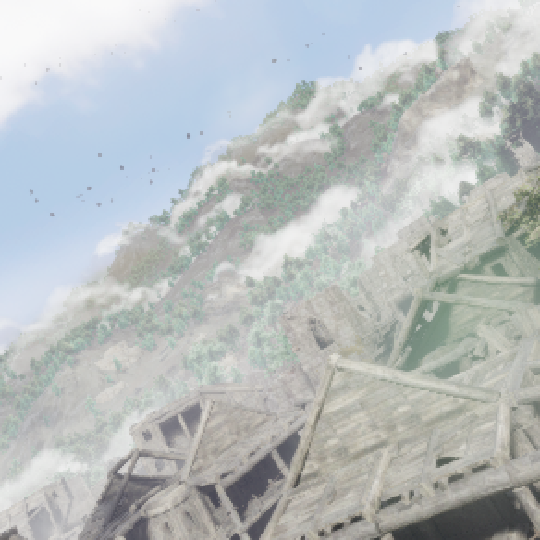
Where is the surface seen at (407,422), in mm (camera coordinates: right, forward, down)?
(4379, 19607, 4551)

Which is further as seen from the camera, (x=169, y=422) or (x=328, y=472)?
(x=169, y=422)

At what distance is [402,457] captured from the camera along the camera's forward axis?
63.5 ft

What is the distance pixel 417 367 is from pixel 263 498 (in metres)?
12.7

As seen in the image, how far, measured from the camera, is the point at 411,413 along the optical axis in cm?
1946

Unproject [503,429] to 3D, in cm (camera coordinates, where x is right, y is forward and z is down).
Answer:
(631, 1667, 410)

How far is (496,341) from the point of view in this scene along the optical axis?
2284 cm

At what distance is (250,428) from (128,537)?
9.38 meters

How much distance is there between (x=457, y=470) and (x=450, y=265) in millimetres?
20335

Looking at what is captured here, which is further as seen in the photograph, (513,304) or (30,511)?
(30,511)

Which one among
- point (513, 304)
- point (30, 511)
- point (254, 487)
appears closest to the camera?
point (513, 304)

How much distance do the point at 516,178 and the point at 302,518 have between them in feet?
83.6

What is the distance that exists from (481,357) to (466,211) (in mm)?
17351

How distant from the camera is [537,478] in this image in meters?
15.4

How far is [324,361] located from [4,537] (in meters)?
27.7

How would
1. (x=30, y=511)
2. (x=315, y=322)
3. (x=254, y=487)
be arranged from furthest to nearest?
1. (x=30, y=511)
2. (x=315, y=322)
3. (x=254, y=487)

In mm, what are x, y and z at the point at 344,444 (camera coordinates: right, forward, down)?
(2569, 21064, 5536)

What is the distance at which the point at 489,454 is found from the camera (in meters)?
16.3

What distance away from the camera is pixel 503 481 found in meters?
15.9

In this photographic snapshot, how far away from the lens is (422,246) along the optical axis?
42.9 m

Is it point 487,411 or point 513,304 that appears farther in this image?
point 513,304

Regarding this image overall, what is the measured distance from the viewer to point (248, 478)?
38958mm

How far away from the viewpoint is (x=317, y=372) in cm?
5421
